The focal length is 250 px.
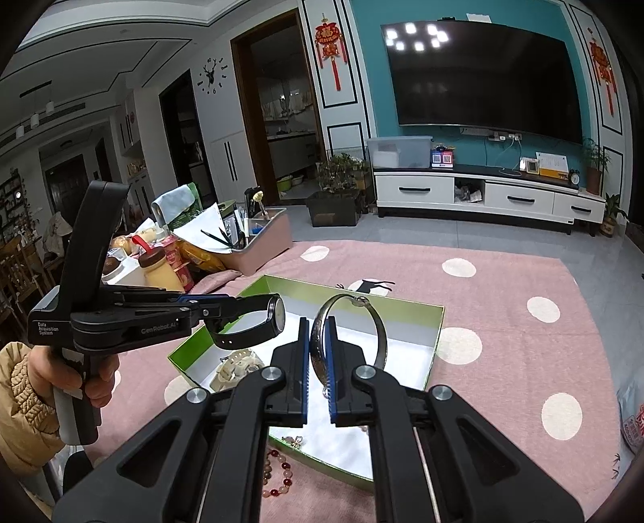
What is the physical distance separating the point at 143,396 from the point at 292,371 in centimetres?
36.4

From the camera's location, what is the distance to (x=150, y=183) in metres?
2.939

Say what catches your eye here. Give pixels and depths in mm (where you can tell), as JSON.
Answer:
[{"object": "bangle", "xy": [380, 326]}, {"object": "box", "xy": [439, 322]}, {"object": "cream watch", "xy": [238, 366], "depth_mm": 269}, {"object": "black watch", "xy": [276, 312], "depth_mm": 202}]

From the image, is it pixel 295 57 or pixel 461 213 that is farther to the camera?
pixel 295 57

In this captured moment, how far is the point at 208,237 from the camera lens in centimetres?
51.1

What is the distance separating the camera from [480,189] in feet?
4.924

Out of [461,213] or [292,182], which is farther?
[292,182]

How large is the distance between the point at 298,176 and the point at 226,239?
10.926 feet

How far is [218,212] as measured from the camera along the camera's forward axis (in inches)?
23.87

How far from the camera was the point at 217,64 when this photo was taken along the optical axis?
6.609 ft

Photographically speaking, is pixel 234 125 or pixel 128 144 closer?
pixel 234 125

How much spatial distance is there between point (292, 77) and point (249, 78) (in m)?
1.526

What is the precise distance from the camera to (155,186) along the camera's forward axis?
300.7cm

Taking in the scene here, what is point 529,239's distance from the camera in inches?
48.80

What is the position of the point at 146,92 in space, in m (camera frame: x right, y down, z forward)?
(-2.602, -2.549, 2.384)

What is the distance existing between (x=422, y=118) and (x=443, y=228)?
0.877 metres

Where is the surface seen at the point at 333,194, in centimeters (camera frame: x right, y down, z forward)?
(11.9, -52.7, 190.2)

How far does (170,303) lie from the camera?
0.514 feet
